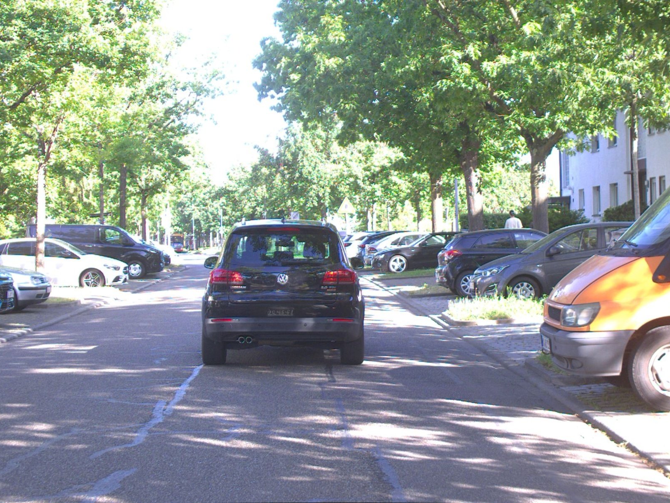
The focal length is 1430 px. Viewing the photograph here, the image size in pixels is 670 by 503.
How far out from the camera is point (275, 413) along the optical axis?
39.3 feet

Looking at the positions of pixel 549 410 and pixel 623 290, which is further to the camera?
pixel 549 410

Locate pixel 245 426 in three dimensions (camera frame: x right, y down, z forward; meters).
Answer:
(-0.71, 1.37, 11.33)

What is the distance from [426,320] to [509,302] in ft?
6.13

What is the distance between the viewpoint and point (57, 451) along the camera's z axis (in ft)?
34.2

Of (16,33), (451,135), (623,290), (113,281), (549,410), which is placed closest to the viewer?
(623,290)

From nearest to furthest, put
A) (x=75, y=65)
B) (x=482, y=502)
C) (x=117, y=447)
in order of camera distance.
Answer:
(x=482, y=502), (x=117, y=447), (x=75, y=65)

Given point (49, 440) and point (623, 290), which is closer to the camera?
point (49, 440)

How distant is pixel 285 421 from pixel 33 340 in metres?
11.8

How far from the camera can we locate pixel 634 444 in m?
10.5

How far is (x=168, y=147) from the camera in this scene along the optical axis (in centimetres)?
6046

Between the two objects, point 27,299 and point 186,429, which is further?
point 27,299

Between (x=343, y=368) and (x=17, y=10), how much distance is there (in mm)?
15604

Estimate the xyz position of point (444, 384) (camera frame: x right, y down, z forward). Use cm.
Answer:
(112, 134, 1462)

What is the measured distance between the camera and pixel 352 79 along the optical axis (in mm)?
37010

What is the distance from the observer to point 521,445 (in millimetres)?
10461

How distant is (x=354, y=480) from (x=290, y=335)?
21.0 feet

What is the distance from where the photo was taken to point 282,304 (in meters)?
15.1

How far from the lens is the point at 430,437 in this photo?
10799mm

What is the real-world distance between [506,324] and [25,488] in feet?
48.9

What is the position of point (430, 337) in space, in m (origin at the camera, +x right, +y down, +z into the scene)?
(1.40, 1.25, 21.09)

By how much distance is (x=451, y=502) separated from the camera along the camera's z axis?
26.5 ft

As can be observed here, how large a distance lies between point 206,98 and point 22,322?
123ft
